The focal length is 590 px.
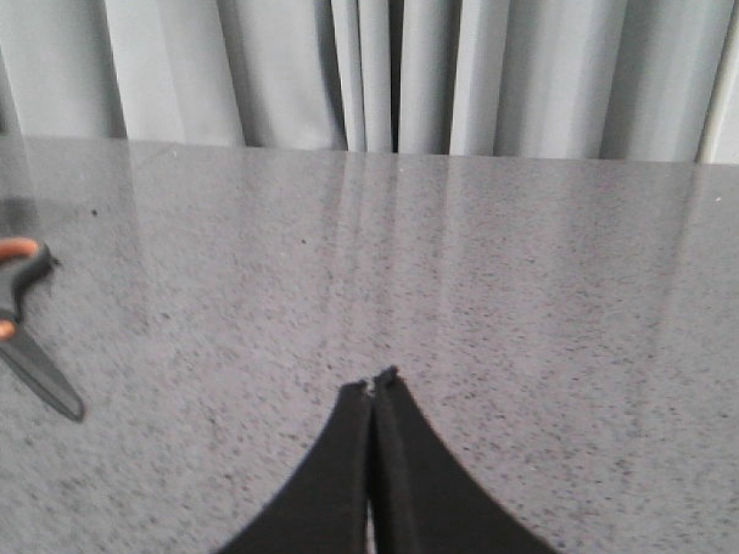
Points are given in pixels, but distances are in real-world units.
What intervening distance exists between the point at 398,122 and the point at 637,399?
47.9 centimetres

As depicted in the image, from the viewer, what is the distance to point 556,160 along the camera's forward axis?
62.8cm

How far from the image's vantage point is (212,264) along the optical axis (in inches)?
15.09

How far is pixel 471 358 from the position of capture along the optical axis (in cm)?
29.2

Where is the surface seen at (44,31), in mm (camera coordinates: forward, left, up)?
(616, 334, 253)

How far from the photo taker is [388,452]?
8.6 centimetres

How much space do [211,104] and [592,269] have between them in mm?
445

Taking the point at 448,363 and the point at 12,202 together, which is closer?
the point at 448,363

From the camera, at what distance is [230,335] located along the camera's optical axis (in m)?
0.307

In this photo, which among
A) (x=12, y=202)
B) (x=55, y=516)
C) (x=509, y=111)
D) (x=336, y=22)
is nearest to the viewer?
(x=55, y=516)

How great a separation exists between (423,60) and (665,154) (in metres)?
0.283

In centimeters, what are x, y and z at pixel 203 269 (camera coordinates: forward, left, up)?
(37.6, 10.4, 0.5)

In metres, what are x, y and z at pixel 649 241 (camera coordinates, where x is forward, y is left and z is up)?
(0.429, -0.201, 0.025)

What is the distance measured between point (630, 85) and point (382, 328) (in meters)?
0.480

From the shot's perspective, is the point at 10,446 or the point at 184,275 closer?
the point at 10,446

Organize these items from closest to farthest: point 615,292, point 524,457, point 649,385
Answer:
point 524,457
point 649,385
point 615,292

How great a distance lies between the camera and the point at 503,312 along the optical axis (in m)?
0.333

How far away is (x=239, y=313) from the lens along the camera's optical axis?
1.074ft

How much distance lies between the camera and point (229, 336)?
0.306m

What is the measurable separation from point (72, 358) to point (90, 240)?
151 mm

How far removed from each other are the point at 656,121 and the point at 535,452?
1.735 ft

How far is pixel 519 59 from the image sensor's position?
0.637 metres

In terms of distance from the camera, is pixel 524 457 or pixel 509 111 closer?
pixel 524 457
